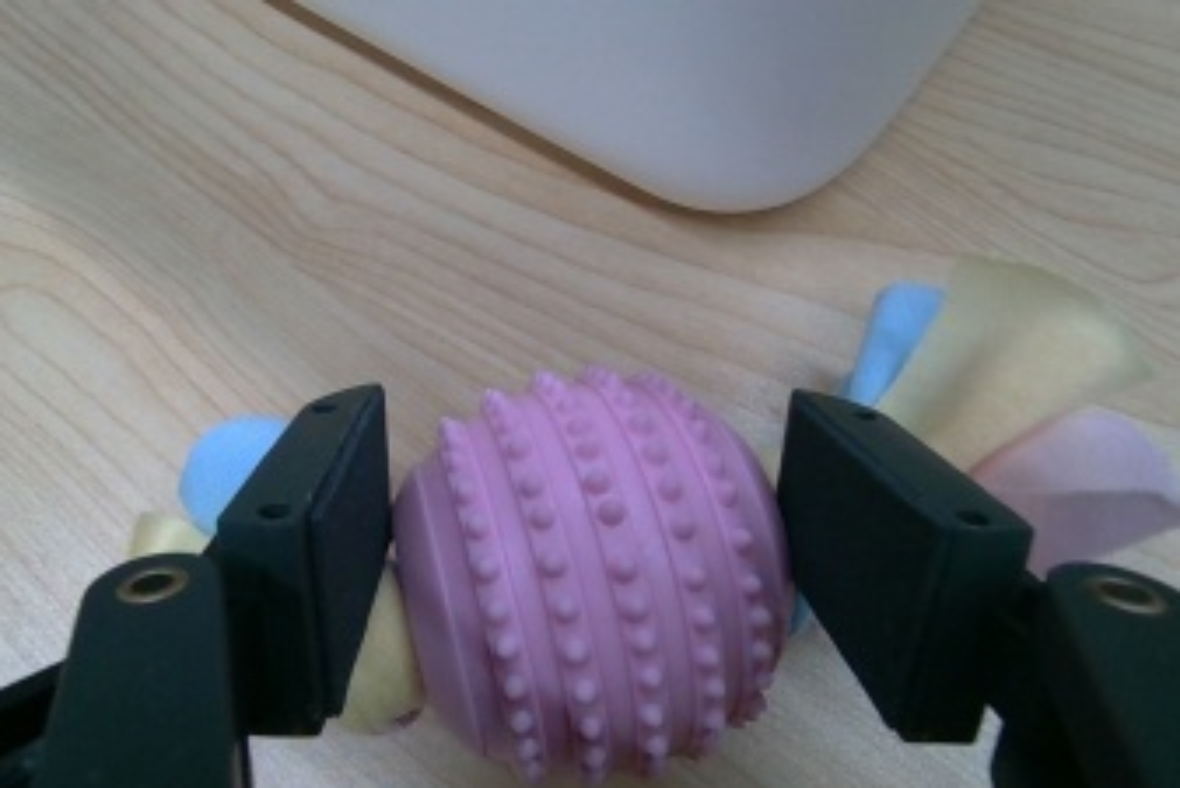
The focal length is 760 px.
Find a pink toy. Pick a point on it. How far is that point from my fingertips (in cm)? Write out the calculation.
Where the fingertips would meet: at (580, 464), depth ≈ 11.2 cm
Pink toy: at (597, 576), depth ≈ 8.4 cm
Ahead = object depth - fingertip depth = 8.4 - 11.2 = -2.8 cm
Right of the fingertips ≈ 0.0 cm
Down from the fingertips ≈ 1.1 cm
Distance = sqrt(ahead^2 + right^2 + down^2) = sqrt((-2.8)^2 + 0.0^2 + 1.1^2) = 3.0 cm
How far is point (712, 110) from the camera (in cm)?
13.2
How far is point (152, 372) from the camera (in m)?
0.159
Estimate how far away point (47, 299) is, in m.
0.167
